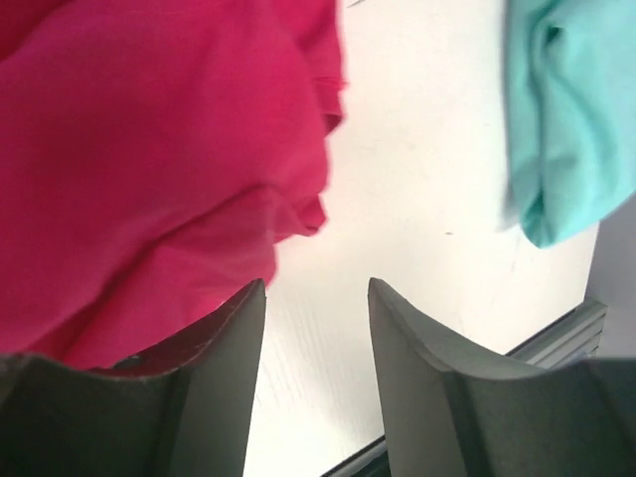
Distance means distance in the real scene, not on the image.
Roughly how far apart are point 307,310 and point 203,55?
0.539ft

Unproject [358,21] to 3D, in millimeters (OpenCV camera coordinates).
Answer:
(21, -119, 205)

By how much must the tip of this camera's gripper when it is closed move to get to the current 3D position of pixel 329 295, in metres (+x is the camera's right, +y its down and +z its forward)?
(0.008, 0.018, 0.114)

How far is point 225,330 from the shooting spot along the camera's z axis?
0.311ft

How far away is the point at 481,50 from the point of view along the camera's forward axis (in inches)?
10.00

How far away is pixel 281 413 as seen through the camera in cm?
28.2

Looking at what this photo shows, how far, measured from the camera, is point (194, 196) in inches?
6.34

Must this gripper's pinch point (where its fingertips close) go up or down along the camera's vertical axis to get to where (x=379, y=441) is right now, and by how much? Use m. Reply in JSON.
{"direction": "down", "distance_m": 0.167}

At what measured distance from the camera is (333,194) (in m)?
0.237

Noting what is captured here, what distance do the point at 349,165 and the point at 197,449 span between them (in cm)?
19.3

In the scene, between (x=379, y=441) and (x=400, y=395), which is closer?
(x=400, y=395)

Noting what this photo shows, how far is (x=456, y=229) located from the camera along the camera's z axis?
0.999 ft

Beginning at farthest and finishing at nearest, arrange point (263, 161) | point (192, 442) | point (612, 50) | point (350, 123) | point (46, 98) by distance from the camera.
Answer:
point (612, 50) > point (350, 123) > point (263, 161) > point (46, 98) > point (192, 442)

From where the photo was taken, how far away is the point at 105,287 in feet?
0.532

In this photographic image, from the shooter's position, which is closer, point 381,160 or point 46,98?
point 46,98

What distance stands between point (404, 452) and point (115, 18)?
0.533 feet

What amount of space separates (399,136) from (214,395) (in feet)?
0.700

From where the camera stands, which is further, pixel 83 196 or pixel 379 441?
pixel 379 441

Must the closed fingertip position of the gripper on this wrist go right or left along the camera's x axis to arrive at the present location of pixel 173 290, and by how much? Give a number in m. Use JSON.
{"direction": "left", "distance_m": 0.064}

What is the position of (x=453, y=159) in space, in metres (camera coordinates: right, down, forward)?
(0.096, -0.060, 0.276)

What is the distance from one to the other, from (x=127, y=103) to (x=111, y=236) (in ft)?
0.167

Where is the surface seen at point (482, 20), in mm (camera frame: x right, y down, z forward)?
(104, -143, 246)

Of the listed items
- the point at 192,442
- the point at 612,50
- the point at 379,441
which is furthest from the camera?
the point at 379,441

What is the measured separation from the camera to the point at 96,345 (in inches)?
6.53

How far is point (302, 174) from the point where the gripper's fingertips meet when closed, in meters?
0.067

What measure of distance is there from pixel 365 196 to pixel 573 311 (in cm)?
38.4

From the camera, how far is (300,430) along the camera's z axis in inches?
11.75
